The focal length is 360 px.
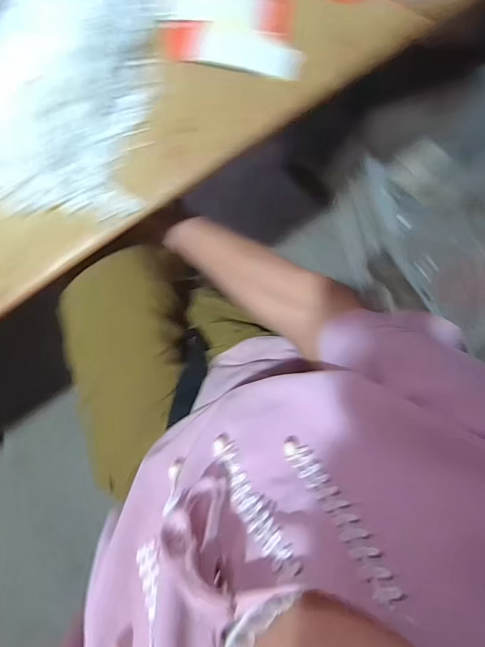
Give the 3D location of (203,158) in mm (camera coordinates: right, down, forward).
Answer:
(-39, -162, 358)

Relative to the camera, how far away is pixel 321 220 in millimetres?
1249

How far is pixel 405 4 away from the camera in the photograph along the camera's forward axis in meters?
0.34

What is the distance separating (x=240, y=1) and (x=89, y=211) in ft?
0.80

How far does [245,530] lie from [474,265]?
32.60 inches

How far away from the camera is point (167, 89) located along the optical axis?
0.35 meters

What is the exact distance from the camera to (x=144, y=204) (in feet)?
1.16

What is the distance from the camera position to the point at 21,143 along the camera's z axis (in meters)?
0.32

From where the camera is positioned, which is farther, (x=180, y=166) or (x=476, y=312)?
(x=476, y=312)

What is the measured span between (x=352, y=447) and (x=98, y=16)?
410 millimetres

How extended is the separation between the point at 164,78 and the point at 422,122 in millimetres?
863

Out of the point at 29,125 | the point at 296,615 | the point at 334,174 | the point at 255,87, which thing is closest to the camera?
the point at 296,615

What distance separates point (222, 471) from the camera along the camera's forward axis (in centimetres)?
28.2

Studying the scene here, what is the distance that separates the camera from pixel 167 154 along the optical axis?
0.35 metres

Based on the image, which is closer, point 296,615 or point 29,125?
point 296,615

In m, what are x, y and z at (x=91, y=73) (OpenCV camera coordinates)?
(-0.133, -0.220, 0.320)

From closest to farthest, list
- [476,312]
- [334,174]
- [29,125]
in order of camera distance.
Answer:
[29,125] < [476,312] < [334,174]

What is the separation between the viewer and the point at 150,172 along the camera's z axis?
34.8 cm

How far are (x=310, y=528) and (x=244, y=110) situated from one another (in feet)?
1.17

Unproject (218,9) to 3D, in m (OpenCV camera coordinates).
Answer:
(-0.022, -0.293, 0.340)

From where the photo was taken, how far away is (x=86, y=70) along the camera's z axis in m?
0.32

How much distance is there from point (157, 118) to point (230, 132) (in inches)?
2.75

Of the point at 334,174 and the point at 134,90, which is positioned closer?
the point at 134,90
